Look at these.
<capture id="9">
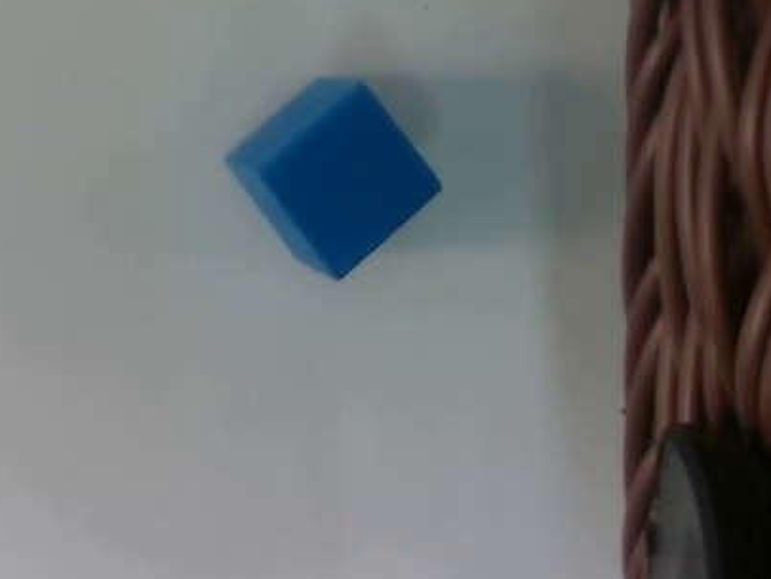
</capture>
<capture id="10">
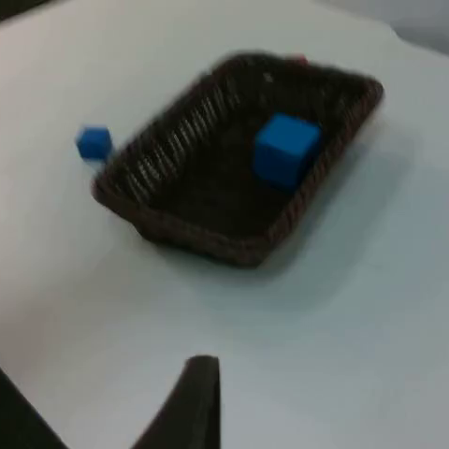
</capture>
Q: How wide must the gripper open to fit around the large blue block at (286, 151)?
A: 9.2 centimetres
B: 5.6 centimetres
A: B
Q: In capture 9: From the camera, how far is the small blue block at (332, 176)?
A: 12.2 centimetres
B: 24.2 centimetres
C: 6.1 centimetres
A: B
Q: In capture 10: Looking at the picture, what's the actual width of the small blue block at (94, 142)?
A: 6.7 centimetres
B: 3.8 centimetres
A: B
